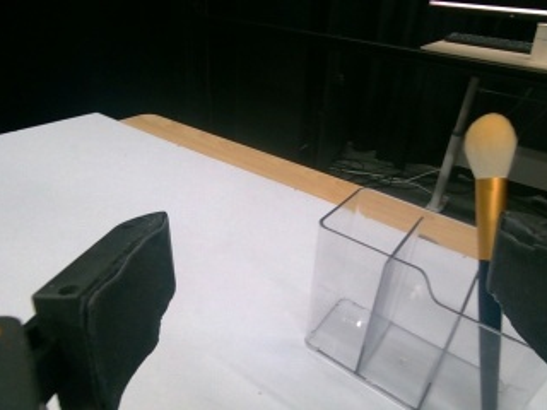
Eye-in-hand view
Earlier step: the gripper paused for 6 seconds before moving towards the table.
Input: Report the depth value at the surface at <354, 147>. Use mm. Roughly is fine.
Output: The depth of the surface at <354, 147> is 2217 mm.
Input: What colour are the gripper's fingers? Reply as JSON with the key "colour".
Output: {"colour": "black"}
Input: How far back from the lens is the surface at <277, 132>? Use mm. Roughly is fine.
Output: Measured from the camera, the surface at <277, 132> is 1682 mm away.
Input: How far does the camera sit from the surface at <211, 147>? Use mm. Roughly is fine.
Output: The range from the camera to the surface at <211, 147> is 588 mm.
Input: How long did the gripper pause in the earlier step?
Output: The gripper paused for 6 seconds.
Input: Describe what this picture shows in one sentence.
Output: A makeup brush stands in a clear plastic organiser on a white-covered table, with black gripper fingers at the left and right of the view.
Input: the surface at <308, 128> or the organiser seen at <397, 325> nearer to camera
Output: Between the organiser seen at <397, 325> and the surface at <308, 128>, the nearer to the camera turns out to be the organiser seen at <397, 325>.
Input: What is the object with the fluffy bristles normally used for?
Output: Applying makeup powder
